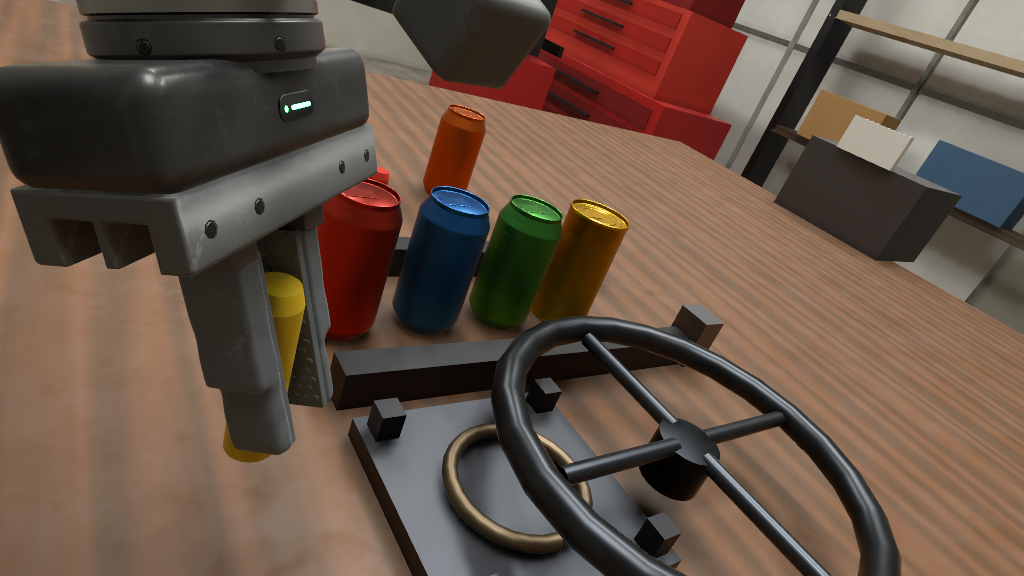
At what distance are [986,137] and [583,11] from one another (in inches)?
100.61

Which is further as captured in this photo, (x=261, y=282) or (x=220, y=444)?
(x=220, y=444)

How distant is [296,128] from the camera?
18.1 cm

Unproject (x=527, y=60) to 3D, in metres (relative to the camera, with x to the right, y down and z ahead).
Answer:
(0.087, -1.284, 3.377)

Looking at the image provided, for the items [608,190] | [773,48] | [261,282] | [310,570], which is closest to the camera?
[261,282]

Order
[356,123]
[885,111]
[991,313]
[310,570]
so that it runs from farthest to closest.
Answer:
[885,111], [991,313], [310,570], [356,123]

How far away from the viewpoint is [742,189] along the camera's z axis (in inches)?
63.29

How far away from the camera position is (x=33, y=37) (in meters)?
0.806

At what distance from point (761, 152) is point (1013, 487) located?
12.720 feet

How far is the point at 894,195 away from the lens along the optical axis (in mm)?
1372

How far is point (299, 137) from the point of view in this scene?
0.602ft

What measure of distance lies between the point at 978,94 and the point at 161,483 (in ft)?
14.588

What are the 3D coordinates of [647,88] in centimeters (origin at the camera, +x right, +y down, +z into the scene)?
(84.1, -123.9, 371.5)

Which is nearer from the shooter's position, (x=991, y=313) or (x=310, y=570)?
(x=310, y=570)

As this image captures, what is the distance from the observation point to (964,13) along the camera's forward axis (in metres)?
3.552

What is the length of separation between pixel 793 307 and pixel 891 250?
703 millimetres

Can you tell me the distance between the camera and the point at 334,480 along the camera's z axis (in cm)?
35.6

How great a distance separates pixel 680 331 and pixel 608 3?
3.876 m

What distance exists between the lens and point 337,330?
45.6cm

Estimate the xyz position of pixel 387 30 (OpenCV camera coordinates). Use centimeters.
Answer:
(-119.8, -247.7, 575.6)

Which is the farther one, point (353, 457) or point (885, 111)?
point (885, 111)

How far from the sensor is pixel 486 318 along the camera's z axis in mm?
554

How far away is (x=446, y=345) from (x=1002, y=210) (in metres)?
3.693
